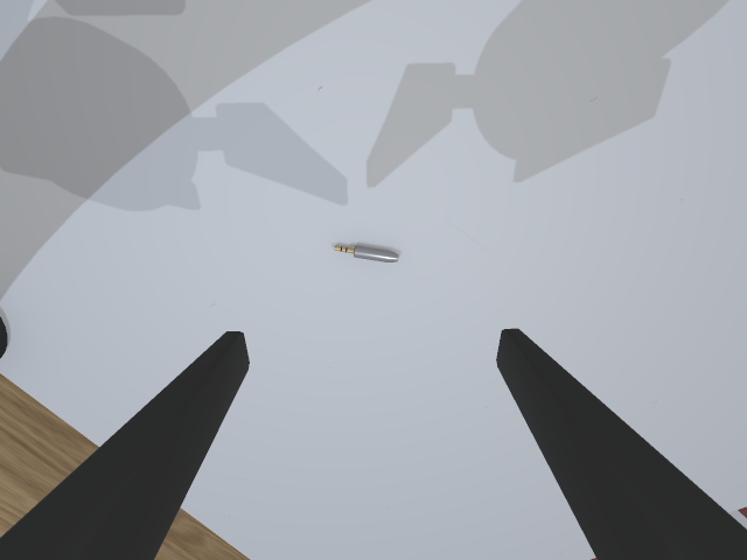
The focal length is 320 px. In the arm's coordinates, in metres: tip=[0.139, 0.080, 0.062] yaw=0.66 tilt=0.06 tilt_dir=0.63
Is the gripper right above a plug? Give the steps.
Plug: pixel (370, 253)
Going straight down, the gripper lands at: (361, 236)
Gap right in the image ≈ 0.006 m
Gap up in the image ≈ -0.010 m
Image right, in the arm's axes = (cos(yaw), sin(yaw)) = (cos(0.66), sin(0.66)) = (0.790, 0.613)
Image up, in the arm's axes = (-sin(yaw), cos(yaw)) = (-0.613, 0.790)
Move = gap right × image right + gap up × image up = 0.006 × (0.790, 0.613) + (-0.010) × (-0.613, 0.790) = (0.011, -0.004) m
Goal = tip + move = (0.139, 0.080) + (0.011, -0.004) = (0.150, 0.076) m
Distance to move = √(0.011² + (-0.004)²) = 0.012 m
Lined up (within 0.02 m)? 0.012 < 0.02, so yes
